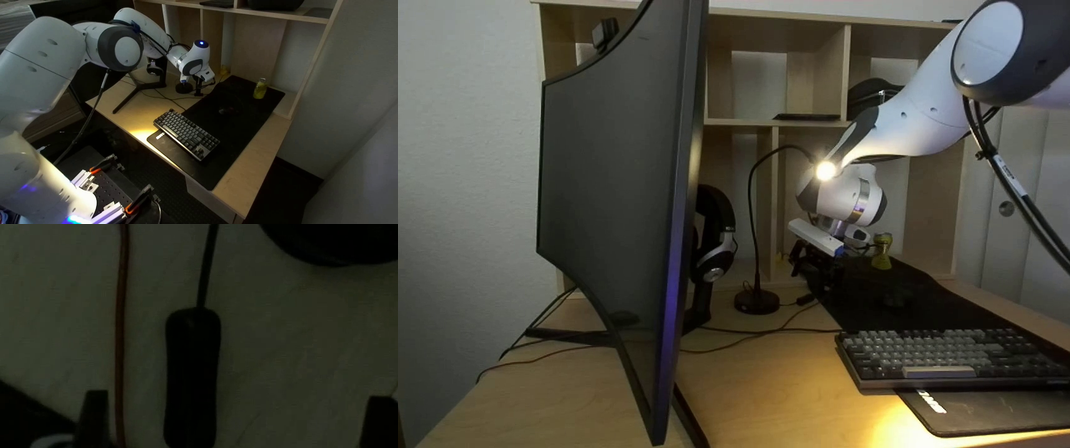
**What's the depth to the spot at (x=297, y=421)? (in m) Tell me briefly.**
Depth: 0.24 metres.

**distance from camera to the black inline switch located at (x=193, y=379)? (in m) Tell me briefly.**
0.20 metres, roughly.

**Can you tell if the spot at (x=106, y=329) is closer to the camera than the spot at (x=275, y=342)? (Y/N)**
Y

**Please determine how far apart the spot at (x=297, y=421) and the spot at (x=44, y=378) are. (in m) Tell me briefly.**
It comes to 0.13 metres.

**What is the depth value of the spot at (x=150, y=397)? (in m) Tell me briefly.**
The spot at (x=150, y=397) sits about 0.20 metres away.

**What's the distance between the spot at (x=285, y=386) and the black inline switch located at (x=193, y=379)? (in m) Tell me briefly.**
Straight line: 0.06 metres.

